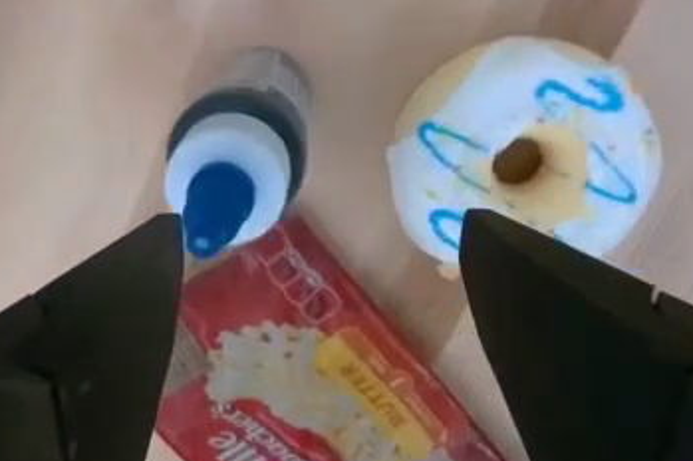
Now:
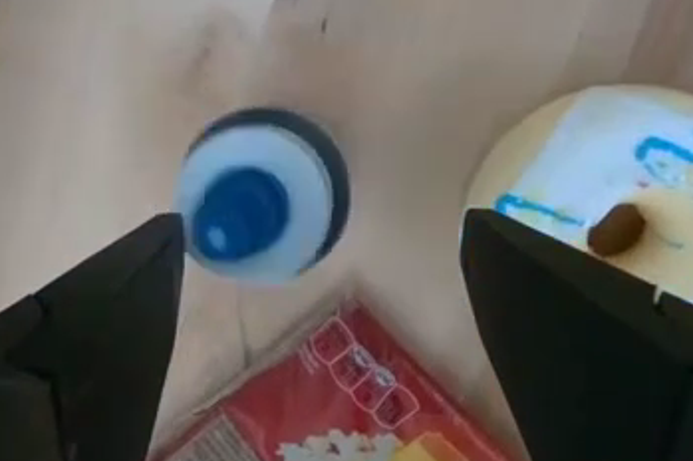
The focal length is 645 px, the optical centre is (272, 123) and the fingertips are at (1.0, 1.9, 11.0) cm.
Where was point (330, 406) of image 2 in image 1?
[265, 300]
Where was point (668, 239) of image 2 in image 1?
[557, 170]
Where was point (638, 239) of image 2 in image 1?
[536, 170]
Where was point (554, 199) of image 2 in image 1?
[467, 128]
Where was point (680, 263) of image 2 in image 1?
[565, 189]
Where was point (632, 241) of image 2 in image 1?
[531, 172]
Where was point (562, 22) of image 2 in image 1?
out of view
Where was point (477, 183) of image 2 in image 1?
[405, 112]
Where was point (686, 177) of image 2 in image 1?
[574, 116]
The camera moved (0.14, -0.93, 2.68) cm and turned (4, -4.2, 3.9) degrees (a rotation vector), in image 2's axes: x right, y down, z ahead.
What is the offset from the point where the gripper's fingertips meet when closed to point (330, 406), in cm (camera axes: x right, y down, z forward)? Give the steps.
Match in image 1: (265, 300)
Lens distortion: small
Without the rotation = (265, 300) rotated by (-4, 4.2, -3.9) degrees = (327, 348)
Shift in y = 348 - 406 = -58 px
Pixels from centre = 348 - 123 = 225 px
Depth = (focal length · move down - pixels from centre · move ahead) / shift = (645 · (-0.93) - 225 · 2.68) / (-58) = (-599.85 - 603) / (-58) = -1202.85 / (-58) = 20.7 cm
Right of the camera = (x - centre x) · depth / focal length = (330 - 272) · 20.7 / 645 = 1.9 cm
Down from the camera = (y - centre y) · depth / focal length = (406 - 123) · 20.7 / 645 = 9.1 cm
From the fingertips = (right, down, depth) - fingertips = (1.9, 9.1, 20.7) - (1.0, 1.9, 11.0) = (0.9, 7.2, 9.7) cm
Between the fingers? no
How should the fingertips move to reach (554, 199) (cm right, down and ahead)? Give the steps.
Match in image 1: (467, 128)
Lens distortion: small
Without the rotation = (467, 128) rotated by (-4, 4.2, -3.9) degrees = (522, 159)
Shift in y = 159 - 199 = -40 px
Pixels from centre = 159 - 123 = 36 px
Depth = (focal length · move down - pixels from centre · move ahead) / shift = (645 · (-0.93) - 36 · 2.68) / (-40) = (-599.85 - 96.48) / (-40) = -696.33 / (-40) = 17.4 cm
Right of the camera = (x - centre x) · depth / focal length = (554 - 272) · 17.4 / 645 = 7.6 cm
Down from the camera = (y - centre y) · depth / focal length = (199 - 123) · 17.4 / 645 = 2.1 cm
From the fingertips = (right, down, depth) - fingertips = (7.6, 2.1, 17.4) - (1.0, 1.9, 11.0) = (6.6, 0.2, 6.4) cm
Between the fingers? no
